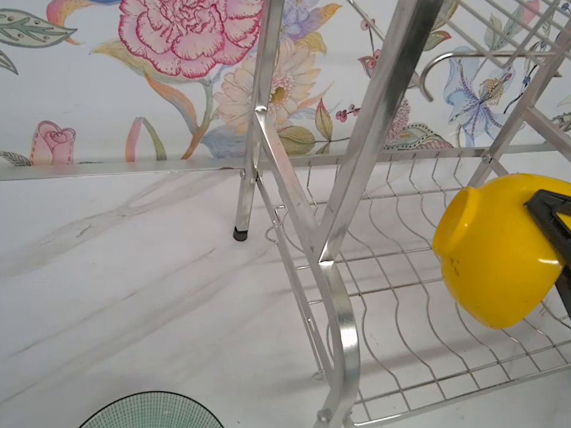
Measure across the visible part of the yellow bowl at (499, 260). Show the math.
True size ≈ 9.9 cm
Opposite edges: (481, 322), (516, 174)
Size in pixels = √((516 − 481)² + (322 − 174)²) = 152 px
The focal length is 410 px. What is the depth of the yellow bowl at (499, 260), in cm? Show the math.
Depth = focal length × true size / size in pixels = 410 × 9.9 / 152 = 26.7 cm
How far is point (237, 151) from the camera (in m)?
0.586
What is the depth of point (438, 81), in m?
0.622
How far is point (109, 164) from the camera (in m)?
0.530
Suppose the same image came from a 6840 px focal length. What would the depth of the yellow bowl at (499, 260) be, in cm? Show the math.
Depth = focal length × true size / size in pixels = 6840 × 9.9 / 152 = 445.5 cm
